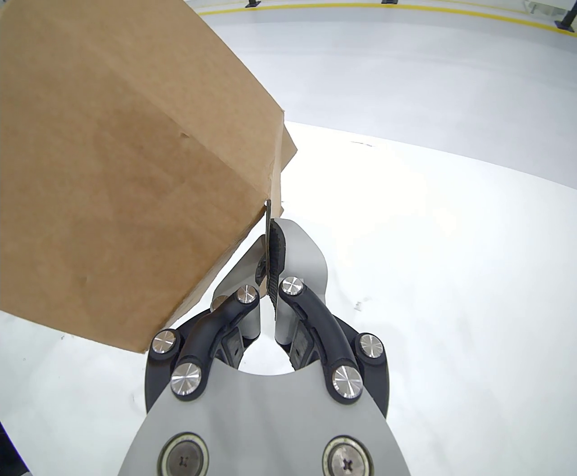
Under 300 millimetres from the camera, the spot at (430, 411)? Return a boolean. true
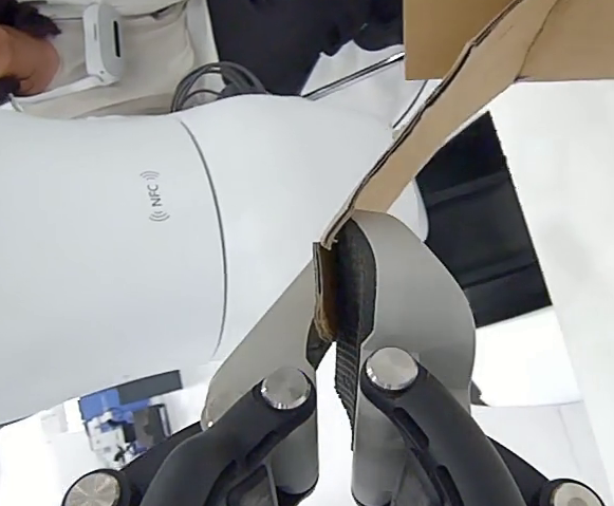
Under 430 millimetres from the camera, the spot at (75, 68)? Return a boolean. false
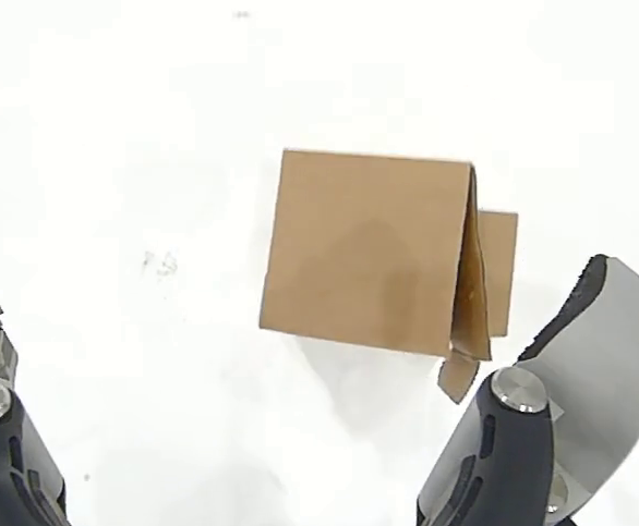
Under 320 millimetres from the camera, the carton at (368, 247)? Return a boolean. true
